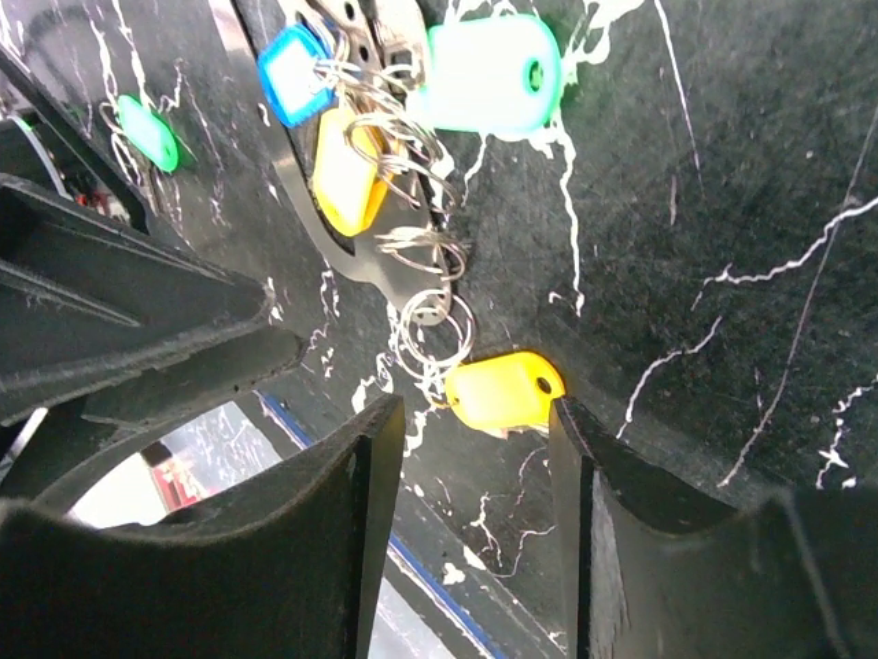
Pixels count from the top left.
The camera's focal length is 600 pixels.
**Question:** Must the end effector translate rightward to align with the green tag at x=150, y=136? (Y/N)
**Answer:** N.

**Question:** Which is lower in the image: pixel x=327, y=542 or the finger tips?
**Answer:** Pixel x=327, y=542.

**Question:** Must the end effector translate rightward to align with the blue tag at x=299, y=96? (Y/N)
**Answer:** N.

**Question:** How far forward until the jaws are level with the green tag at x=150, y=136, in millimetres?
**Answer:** 166 millimetres.

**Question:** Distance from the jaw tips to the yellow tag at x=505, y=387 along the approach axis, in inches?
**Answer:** 0.8 inches.

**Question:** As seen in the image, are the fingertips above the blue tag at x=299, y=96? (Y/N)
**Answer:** N.

